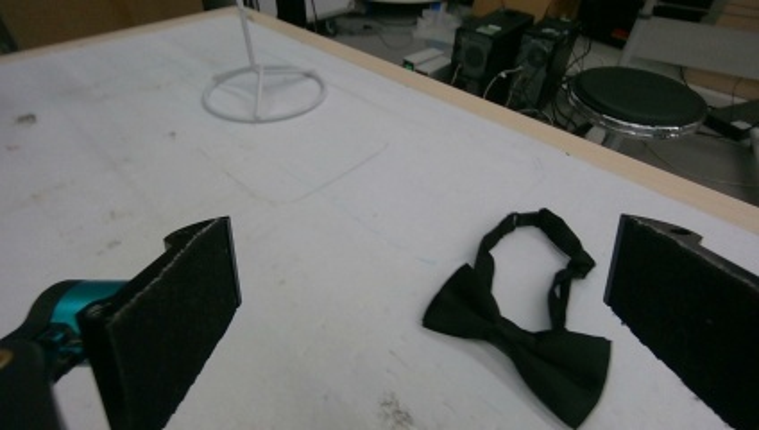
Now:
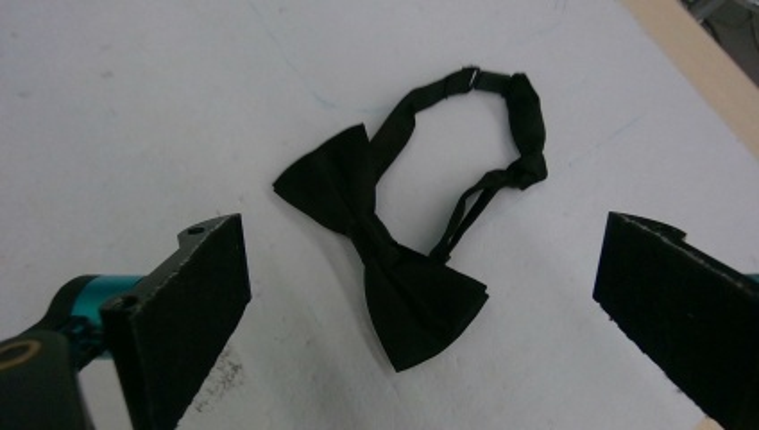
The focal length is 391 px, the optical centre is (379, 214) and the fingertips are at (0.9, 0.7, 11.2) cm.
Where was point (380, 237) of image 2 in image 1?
[515, 329]
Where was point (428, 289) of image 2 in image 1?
[568, 352]
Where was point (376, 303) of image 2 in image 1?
[534, 379]
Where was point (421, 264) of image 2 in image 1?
[552, 337]
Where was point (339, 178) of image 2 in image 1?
[464, 302]
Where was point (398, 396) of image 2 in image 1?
out of view
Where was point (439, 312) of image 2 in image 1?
[584, 368]
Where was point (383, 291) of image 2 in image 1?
[536, 366]
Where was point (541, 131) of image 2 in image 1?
[575, 237]
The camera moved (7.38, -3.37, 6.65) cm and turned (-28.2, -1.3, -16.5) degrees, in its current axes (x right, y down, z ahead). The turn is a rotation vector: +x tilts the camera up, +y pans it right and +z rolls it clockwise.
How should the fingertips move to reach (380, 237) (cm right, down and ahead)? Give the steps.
In image 1: (515, 329)
Lens distortion: small
Corrected for the turn = (515, 329) rotated by (28.2, 1.3, 16.5) degrees = (509, 169)
Disparity in x = 509 - 380 = 129 px
Pixels from centre = 509 - 379 = 130 px
Depth = (focal length * move right - pixels from centre * move ahead) / disparity = (391 * 7.38 - 130 * 6.65) / 129 = (2885.58 - 864.5) / 129 = 2021.08 / 129 = 15.7 cm
Right of the camera = (x - centre x) * depth / focal length = (380 - 379) * 15.7 / 391 = 0.0 cm
Down from the camera = (y - centre y) * depth / focal length = (237 - 214) * 15.7 / 391 = 0.9 cm
From the fingertips = (right, down, depth) - fingertips = (0.0, 0.9, 15.7) - (0.9, 0.7, 11.2) = (-0.9, 0.2, 4.5) cm
Between the fingers? no
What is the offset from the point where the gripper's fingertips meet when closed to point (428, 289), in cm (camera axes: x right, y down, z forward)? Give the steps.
In image 1: (568, 352)
Lens distortion: small
Corrected for the turn = (568, 352) rotated by (28.2, 1.3, 16.5) degrees = (547, 203)
Disparity in x = 547 - 428 = 119 px
Pixels from centre = 547 - 379 = 168 px
Depth = (focal length * move right - pixels from centre * move ahead) / disparity = (391 * 7.38 - 168 * 6.65) / 119 = (2885.58 - 1117.2) / 119 = 1768.38 / 119 = 14.9 cm
Right of the camera = (x - centre x) * depth / focal length = (428 - 379) * 14.9 / 391 = 1.9 cm
Down from the camera = (y - centre y) * depth / focal length = (289 - 214) * 14.9 / 391 = 2.9 cm
From the fingertips = (right, down, depth) - fingertips = (1.9, 2.9, 14.9) - (0.9, 0.7, 11.2) = (1.0, 2.2, 3.7) cm
Between the fingers? no
